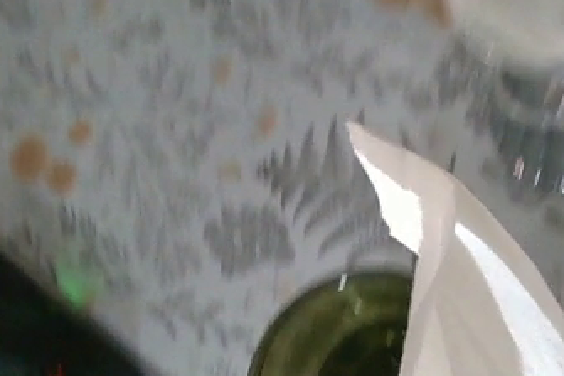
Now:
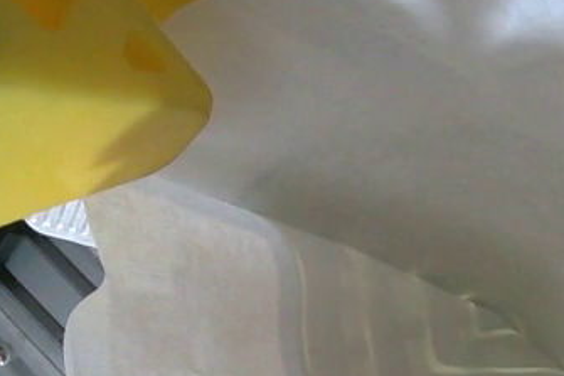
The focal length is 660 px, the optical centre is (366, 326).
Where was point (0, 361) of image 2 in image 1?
out of view
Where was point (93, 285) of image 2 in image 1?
out of view
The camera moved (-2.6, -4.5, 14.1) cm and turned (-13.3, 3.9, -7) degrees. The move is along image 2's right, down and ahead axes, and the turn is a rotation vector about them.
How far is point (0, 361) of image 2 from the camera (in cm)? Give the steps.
Match in image 1: out of view, so can't triangulate
Depth ≈ 34.1 cm
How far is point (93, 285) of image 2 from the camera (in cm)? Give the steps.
Match in image 1: out of view, so can't triangulate
Depth ≈ 32.7 cm
